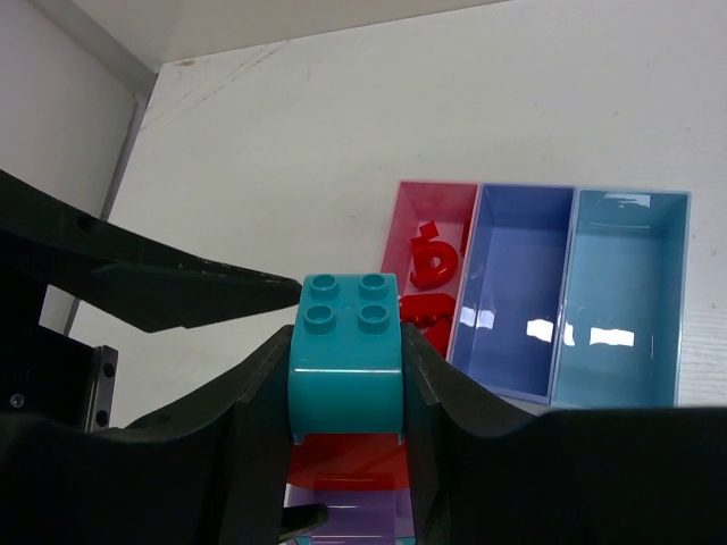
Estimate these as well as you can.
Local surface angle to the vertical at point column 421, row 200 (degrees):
5
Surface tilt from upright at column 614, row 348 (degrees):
89
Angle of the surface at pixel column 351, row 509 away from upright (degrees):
60
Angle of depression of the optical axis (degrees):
61
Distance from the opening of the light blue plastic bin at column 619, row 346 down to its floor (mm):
65
